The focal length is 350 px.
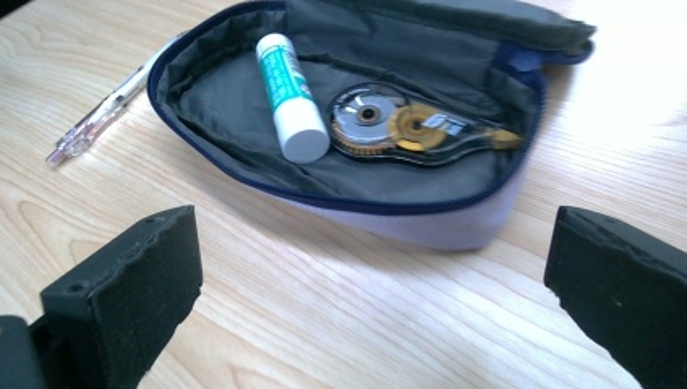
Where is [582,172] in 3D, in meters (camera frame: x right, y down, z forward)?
(0.123, -0.011, 0.180)

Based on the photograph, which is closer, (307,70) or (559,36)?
(559,36)

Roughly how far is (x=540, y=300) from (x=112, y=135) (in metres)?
0.28

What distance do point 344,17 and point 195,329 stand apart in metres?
0.20

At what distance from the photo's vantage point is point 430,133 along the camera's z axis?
182mm

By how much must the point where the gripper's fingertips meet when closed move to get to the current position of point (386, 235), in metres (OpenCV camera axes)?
(0.013, 0.014, 0.063)

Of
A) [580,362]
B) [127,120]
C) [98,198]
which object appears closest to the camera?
[580,362]

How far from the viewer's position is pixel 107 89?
0.28m

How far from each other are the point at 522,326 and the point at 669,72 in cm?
18.7

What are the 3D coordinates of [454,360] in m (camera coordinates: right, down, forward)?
(0.045, 0.067, 0.142)

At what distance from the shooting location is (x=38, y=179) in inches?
9.20

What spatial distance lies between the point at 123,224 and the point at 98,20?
0.26 metres

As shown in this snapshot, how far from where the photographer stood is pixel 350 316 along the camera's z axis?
157mm

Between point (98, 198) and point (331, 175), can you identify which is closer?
point (331, 175)

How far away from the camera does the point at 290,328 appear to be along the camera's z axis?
0.16 meters

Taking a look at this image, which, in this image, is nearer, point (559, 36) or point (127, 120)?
point (559, 36)

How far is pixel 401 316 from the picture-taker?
154 mm

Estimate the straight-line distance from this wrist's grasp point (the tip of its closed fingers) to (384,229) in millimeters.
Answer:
51

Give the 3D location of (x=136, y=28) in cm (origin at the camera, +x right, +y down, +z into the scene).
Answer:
(-19.1, -15.4, 32.5)

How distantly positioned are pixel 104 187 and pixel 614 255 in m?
0.26

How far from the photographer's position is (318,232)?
0.18 meters

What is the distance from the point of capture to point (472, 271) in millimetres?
160

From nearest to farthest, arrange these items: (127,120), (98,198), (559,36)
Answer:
(559,36), (98,198), (127,120)

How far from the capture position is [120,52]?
0.30m

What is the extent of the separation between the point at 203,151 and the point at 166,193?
0.163 ft

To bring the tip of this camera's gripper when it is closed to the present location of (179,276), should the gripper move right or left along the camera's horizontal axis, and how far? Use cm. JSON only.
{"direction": "left", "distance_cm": 4.4}

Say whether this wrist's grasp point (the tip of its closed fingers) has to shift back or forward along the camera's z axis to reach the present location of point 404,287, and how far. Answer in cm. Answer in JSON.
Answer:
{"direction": "forward", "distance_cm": 4.8}
